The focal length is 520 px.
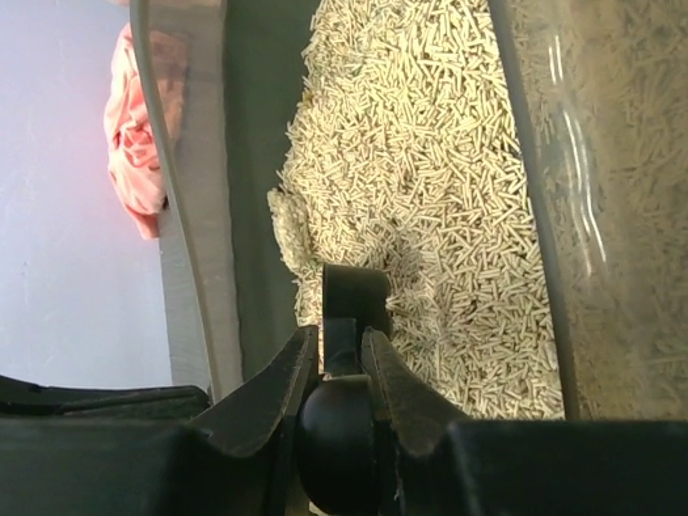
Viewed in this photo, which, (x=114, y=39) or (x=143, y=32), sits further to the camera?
(x=114, y=39)

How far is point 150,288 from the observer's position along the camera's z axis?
2.476 feet

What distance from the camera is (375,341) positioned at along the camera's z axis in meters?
0.130

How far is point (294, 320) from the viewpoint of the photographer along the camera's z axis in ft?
1.017

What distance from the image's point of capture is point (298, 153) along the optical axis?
0.298 metres

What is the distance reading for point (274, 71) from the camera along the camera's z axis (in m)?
0.302

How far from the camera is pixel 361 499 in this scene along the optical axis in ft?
0.280

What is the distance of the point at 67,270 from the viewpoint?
2.305 ft

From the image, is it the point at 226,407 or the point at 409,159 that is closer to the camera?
the point at 226,407

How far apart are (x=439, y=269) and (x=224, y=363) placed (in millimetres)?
131

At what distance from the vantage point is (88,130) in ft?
2.413

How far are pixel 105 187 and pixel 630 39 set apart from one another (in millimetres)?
730

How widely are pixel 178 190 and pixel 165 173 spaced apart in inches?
0.41

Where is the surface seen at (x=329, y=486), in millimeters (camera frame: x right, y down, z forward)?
(-2, 39, 85)

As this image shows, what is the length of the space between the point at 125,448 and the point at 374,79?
230mm

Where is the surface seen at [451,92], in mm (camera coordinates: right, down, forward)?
(43, -65, 205)

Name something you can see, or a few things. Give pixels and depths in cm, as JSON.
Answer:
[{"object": "litter", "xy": [434, 182], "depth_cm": 21.8}]

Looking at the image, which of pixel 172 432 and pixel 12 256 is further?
pixel 12 256
